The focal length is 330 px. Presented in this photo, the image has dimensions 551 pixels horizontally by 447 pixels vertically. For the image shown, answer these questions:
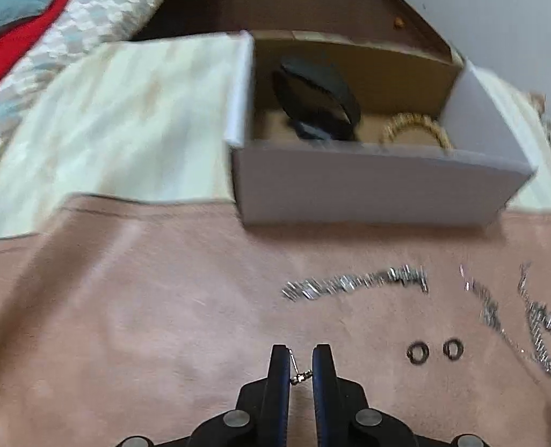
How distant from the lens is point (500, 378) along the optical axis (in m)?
0.152

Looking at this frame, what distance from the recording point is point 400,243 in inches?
7.88

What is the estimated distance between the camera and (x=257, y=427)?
71 millimetres

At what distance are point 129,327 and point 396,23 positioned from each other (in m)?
1.747

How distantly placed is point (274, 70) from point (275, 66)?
14mm

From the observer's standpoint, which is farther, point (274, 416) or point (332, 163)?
point (332, 163)

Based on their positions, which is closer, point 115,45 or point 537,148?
point 537,148

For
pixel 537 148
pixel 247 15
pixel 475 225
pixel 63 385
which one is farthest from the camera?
pixel 247 15

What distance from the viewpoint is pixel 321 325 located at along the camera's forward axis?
0.562ft

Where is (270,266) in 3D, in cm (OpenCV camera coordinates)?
(-0.3, 2.5, 18.9)

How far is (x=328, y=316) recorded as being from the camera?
174 mm

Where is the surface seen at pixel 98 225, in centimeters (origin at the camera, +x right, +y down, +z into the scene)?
(-11.4, -0.2, 19.1)

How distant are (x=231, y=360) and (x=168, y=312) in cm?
4.5

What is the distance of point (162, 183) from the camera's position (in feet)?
0.708

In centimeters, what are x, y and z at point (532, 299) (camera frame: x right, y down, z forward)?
(18.5, 4.9, 18.0)

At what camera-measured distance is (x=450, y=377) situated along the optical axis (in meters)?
0.154

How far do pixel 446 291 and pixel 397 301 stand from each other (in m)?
0.036

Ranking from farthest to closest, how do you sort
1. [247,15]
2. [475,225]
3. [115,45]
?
[247,15], [115,45], [475,225]

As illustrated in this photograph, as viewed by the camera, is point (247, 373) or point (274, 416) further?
point (247, 373)

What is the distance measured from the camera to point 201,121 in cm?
24.4

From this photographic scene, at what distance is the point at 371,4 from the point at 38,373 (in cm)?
206.6

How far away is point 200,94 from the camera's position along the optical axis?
0.264 m

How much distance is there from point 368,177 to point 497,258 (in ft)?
0.407
